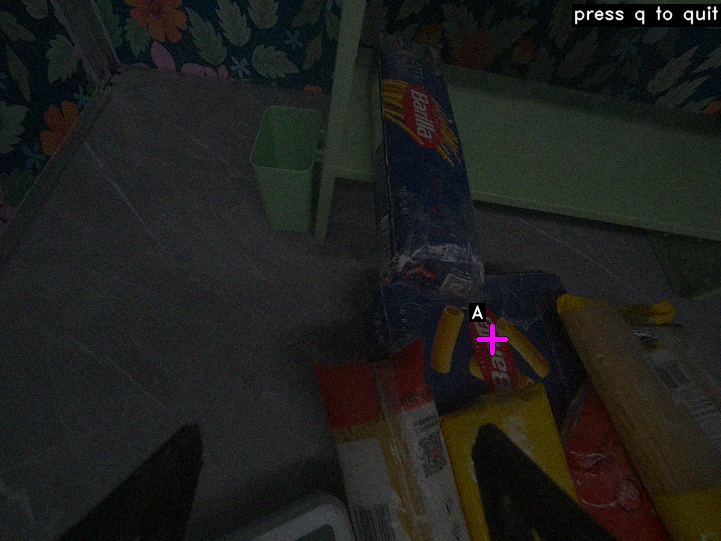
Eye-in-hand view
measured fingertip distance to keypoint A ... 239mm
